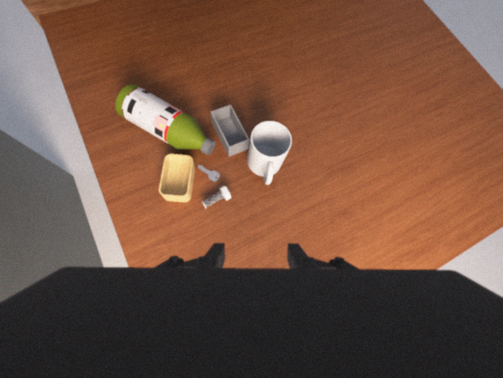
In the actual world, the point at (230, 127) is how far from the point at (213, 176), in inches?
4.6 inches

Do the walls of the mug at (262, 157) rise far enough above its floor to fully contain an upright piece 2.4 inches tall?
yes

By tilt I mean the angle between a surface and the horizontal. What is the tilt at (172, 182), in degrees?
0°

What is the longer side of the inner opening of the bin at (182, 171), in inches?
3.0 inches

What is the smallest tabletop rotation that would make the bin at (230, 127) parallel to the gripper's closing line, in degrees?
63°

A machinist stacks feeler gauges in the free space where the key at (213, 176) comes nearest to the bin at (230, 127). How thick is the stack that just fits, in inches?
1.6 inches

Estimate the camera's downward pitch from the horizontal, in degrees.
71°

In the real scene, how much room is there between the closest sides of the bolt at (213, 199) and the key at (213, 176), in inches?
0.8 inches

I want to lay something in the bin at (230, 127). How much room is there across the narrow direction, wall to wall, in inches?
1.5 inches

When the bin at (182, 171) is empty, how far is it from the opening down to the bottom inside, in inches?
1.2 inches

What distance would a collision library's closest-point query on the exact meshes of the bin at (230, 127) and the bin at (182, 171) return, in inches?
2.8 inches

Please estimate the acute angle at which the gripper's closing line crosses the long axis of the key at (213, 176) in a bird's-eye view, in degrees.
34°

